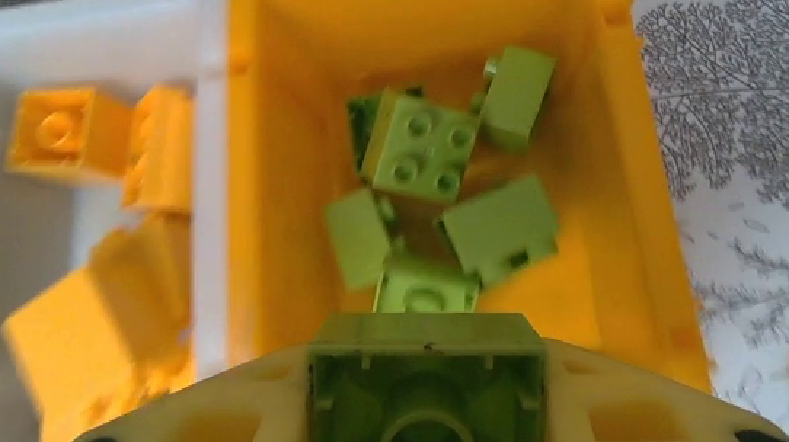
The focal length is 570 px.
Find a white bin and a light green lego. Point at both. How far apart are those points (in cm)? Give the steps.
White bin: pixel (19, 233), depth ≈ 22.1 cm
Light green lego: pixel (419, 147), depth ≈ 19.2 cm
Offset across the image ≈ 16.1 cm
Depth offset = 22.1 − 19.2 = 2.9 cm
Total distance = √(offset across the image² + depth offset²) = √(16.1² + 2.9²) = 16.4 cm
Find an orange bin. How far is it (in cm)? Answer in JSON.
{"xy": [329, 29], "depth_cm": 20.0}
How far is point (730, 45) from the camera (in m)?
0.231
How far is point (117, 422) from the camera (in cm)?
6.7
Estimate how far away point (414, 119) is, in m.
0.193
